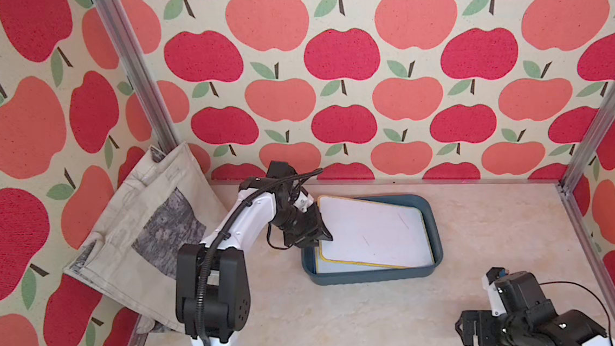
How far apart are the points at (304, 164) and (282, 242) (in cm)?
38.9
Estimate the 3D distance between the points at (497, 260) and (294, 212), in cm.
56.1
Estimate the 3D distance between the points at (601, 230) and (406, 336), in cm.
65.3
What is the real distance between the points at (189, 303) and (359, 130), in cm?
72.8
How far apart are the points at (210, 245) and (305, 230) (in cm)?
30.8
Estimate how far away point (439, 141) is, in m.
1.17
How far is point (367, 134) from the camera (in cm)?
114.4
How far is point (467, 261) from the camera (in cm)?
105.4
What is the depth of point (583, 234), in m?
1.15
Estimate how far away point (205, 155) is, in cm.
119.2
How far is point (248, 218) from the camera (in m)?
0.65
